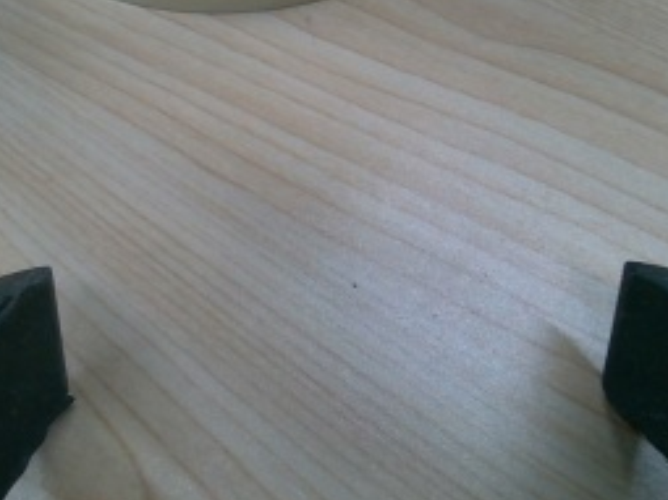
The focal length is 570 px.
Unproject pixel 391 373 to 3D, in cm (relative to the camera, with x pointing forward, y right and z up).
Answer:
(10.0, 1.0, -2.1)

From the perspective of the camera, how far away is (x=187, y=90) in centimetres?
12.4

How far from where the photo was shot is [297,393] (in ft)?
0.317

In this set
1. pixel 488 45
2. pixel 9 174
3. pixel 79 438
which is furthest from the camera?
pixel 488 45

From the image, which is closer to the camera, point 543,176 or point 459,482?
point 459,482

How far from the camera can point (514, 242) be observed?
0.113m

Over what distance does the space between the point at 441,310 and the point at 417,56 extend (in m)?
0.062

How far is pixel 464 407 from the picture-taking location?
9.8 cm

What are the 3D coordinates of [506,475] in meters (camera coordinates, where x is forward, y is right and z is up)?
(0.094, 0.027, -0.036)

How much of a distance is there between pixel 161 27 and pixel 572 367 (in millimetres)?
115

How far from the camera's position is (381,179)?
11.7 cm

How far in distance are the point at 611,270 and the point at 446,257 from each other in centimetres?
3.1

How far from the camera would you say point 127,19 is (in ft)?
0.435

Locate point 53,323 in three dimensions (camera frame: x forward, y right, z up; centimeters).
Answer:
(7.7, -3.9, -1.0)

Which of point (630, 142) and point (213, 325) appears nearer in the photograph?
point (213, 325)

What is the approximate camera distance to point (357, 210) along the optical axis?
0.114m

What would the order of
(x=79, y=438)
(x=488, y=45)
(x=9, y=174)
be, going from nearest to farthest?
(x=79, y=438), (x=9, y=174), (x=488, y=45)

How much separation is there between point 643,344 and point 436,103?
0.068 m

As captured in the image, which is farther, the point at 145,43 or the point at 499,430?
the point at 145,43

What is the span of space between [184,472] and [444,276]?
2.25 inches

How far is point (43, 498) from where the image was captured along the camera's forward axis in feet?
0.281

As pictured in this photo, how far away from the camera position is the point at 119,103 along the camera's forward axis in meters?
0.121

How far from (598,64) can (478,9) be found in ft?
0.101
